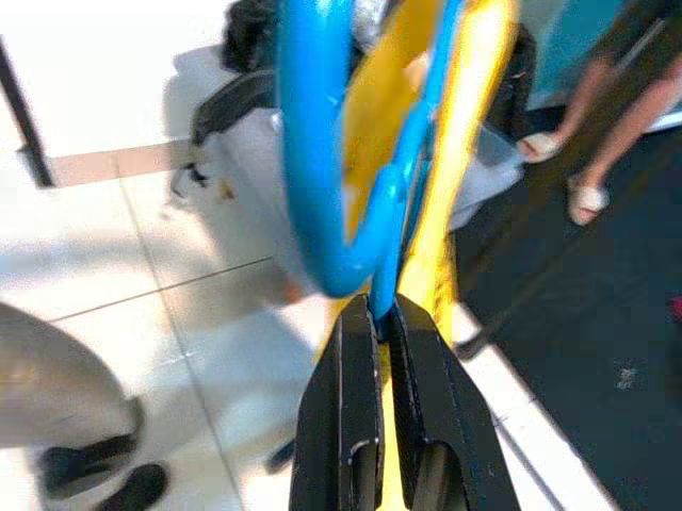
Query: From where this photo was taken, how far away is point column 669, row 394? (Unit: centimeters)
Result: About 96.9 centimeters.
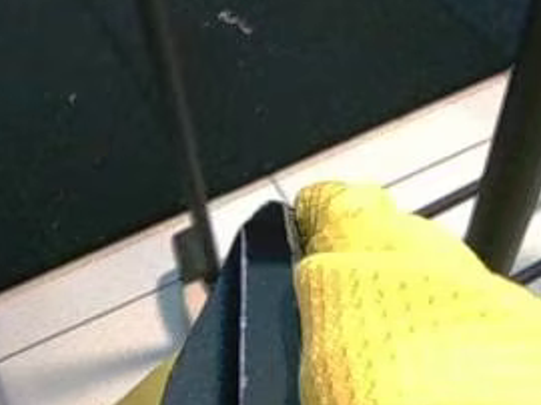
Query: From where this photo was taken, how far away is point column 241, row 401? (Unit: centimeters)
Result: About 7.0 centimeters.
